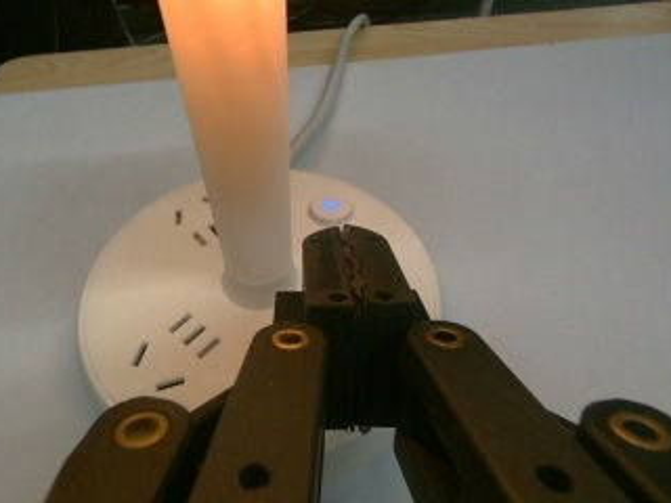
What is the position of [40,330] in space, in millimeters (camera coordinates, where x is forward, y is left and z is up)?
(161, 110, -29)

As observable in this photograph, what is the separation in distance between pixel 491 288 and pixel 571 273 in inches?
1.41

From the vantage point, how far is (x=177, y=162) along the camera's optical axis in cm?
22.8

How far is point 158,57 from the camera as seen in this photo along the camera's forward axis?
33.7 cm

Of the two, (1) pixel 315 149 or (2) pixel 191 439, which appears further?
(1) pixel 315 149

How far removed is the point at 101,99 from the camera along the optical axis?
26.5cm

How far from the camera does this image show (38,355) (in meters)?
0.154

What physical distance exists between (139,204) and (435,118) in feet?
0.551

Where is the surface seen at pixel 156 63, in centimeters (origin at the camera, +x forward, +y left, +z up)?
(32.9, 13.4, 14.0)

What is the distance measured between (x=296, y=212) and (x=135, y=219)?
0.194ft

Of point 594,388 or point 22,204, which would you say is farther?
point 22,204

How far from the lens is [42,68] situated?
0.324 m

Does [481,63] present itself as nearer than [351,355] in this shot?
No

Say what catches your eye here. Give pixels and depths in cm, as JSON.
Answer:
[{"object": "small blue-lit button", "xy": [330, 206], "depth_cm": 16.8}]

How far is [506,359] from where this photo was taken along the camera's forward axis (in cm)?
16.8

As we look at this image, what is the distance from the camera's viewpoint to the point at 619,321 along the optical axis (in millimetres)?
181

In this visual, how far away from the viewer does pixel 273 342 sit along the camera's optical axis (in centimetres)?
7.2

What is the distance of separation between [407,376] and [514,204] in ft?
0.551
